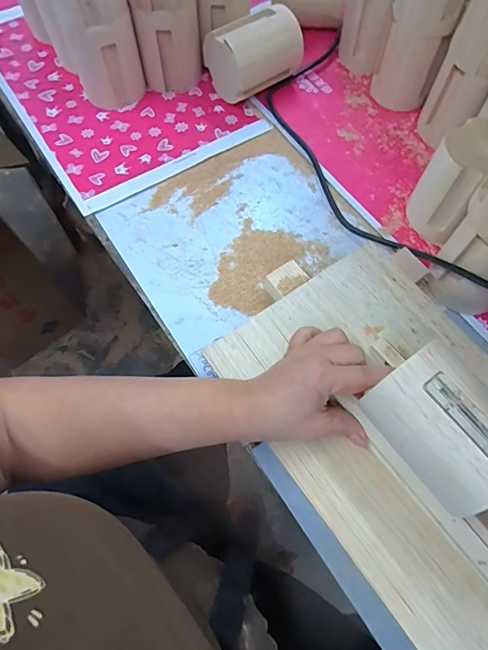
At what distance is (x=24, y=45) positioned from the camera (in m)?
0.599

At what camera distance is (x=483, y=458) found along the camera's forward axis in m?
0.256

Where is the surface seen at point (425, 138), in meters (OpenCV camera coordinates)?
(0.232, -0.239, 0.527)

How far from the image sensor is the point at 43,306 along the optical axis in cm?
102.6

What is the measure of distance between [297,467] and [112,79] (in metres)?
0.502

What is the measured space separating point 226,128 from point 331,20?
0.771ft

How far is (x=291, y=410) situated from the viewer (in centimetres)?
30.2

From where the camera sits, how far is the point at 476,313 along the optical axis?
0.423 meters

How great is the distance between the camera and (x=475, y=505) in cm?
26.0

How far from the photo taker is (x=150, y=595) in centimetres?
20.0

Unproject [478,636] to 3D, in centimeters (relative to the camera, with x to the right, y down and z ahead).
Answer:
(16.5, 22.0, 28.7)

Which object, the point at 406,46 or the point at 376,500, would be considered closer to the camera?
the point at 376,500

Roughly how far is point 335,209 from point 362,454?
0.931 ft

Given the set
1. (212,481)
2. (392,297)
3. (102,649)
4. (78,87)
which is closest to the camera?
(102,649)

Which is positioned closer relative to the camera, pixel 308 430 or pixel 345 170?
pixel 308 430

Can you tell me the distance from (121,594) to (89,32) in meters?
0.537

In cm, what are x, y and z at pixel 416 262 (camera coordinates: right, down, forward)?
(17.7, -6.4, 42.3)

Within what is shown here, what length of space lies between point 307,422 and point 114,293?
99.2cm

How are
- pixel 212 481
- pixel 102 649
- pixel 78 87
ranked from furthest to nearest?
pixel 78 87 → pixel 212 481 → pixel 102 649

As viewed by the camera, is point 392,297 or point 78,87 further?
point 78,87

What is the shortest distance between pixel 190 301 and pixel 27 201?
1.108m

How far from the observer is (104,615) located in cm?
17.2

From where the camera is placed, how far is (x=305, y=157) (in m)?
0.517
